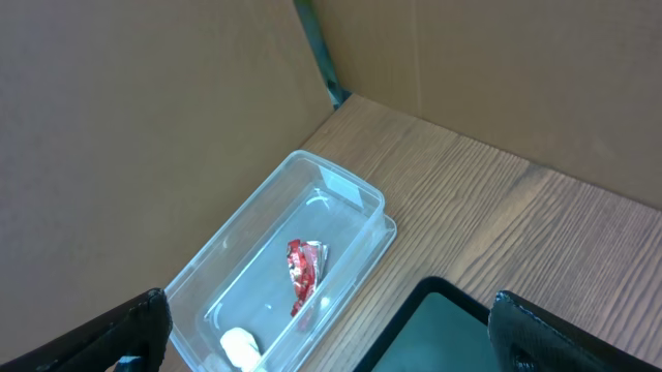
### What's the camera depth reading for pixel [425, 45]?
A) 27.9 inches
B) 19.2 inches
B) 19.2 inches

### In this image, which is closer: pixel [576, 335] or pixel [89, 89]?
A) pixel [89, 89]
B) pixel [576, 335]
B) pixel [576, 335]

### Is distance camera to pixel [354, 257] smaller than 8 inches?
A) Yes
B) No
B) No

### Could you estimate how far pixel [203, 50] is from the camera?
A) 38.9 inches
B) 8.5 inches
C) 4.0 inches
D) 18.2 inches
D) 18.2 inches

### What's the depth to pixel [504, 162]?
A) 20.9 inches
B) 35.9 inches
A) 20.9 inches

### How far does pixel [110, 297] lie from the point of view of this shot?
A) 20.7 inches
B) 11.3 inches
A) 20.7 inches

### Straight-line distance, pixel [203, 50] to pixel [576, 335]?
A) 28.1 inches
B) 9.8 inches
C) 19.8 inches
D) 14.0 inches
C) 19.8 inches

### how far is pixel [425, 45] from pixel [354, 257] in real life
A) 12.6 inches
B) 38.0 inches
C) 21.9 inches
A) 12.6 inches

